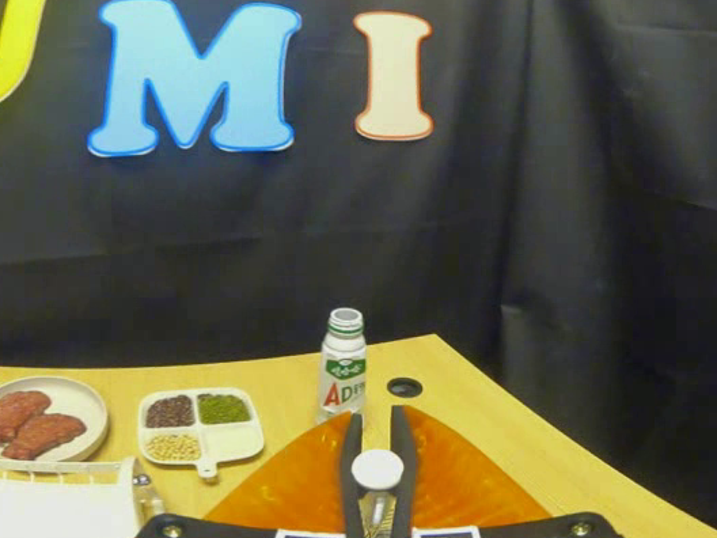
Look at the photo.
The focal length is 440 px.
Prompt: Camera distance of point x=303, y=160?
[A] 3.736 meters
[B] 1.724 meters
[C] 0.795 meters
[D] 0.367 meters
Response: C

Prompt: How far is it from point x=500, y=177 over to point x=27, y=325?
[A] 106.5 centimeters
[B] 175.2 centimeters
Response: A

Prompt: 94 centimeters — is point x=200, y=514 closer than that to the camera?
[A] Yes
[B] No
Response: A

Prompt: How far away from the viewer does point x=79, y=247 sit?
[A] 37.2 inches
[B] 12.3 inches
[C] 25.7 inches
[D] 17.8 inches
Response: C

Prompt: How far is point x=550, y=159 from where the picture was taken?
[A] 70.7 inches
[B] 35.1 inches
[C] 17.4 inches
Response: B

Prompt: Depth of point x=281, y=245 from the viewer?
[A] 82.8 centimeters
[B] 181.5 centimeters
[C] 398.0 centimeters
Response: A

